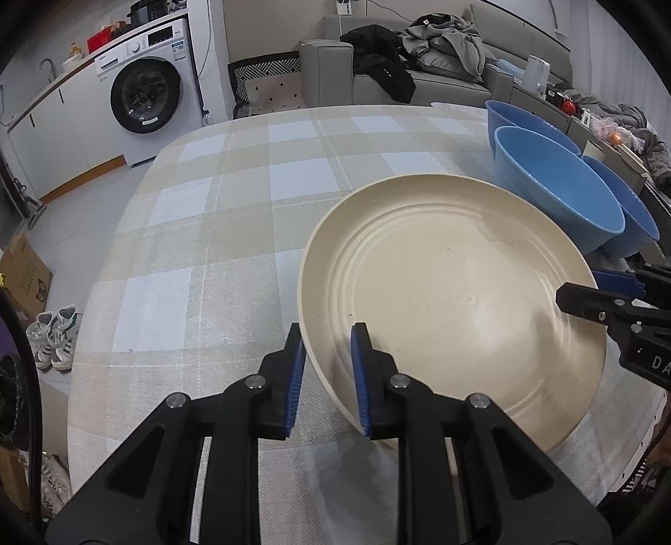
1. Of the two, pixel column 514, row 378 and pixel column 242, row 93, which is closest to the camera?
pixel column 514, row 378
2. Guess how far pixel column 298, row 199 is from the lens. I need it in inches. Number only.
12.1
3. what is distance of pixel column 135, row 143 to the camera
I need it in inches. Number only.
56.4
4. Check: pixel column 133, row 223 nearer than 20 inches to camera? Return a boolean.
true
